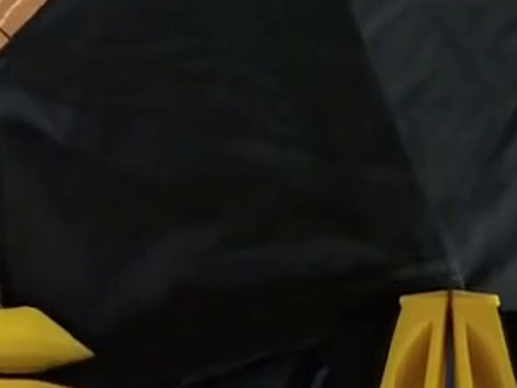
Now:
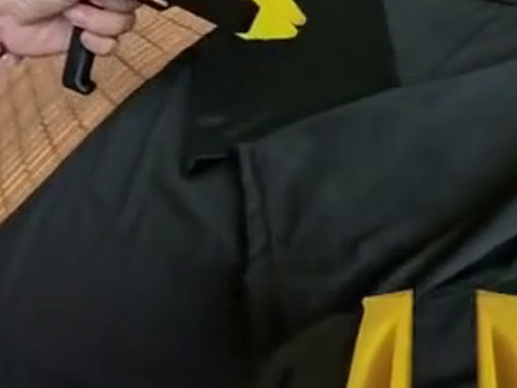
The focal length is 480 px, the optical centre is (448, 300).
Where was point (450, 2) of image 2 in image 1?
out of view
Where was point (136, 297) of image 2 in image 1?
out of view
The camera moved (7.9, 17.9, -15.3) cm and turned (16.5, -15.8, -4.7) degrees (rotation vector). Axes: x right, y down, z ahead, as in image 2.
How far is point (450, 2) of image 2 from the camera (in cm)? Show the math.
In image 1: out of view, so can't triangulate
Depth by eye ~ 37.6 cm
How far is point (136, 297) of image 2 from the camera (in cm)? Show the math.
In image 1: out of view, so can't triangulate
Depth by eye ~ 28.2 cm
